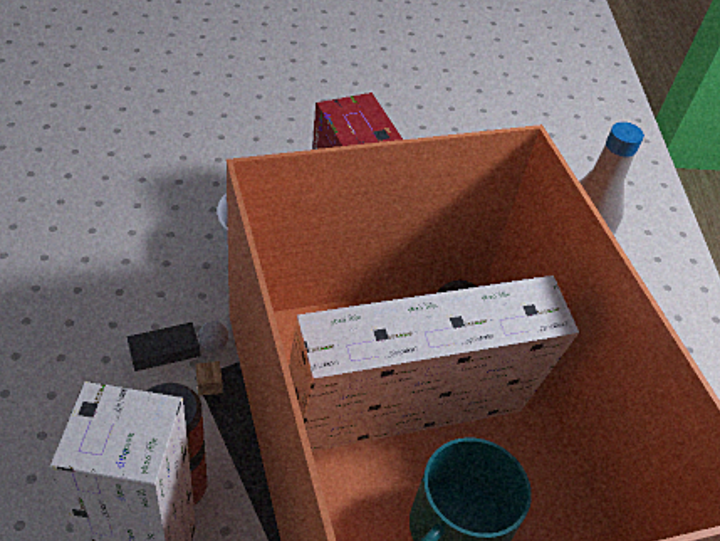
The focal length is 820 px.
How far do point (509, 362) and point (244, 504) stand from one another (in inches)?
10.61

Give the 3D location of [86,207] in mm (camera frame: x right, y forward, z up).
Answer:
(-321, 958, 74)

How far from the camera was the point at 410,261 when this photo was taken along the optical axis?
880mm

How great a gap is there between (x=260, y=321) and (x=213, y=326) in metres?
0.20

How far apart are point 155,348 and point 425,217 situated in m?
0.30

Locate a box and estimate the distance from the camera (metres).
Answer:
[427, 360], 0.666 metres

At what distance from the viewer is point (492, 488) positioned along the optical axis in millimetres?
749

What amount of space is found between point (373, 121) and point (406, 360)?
0.29 m

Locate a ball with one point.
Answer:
[213,335]

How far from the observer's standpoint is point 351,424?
0.74 meters

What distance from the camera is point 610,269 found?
70.1 cm

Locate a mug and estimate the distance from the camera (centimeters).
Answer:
(470, 501), 75.4 centimeters

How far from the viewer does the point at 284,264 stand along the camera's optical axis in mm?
827

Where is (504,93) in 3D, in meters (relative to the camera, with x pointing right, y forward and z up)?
(0.206, 1.193, 0.253)

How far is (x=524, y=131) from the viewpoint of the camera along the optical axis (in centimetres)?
78.1

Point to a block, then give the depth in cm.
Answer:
[208, 378], 79.5 cm

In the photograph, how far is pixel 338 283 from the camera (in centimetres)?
87.3

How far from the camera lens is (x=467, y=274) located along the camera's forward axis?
927 mm
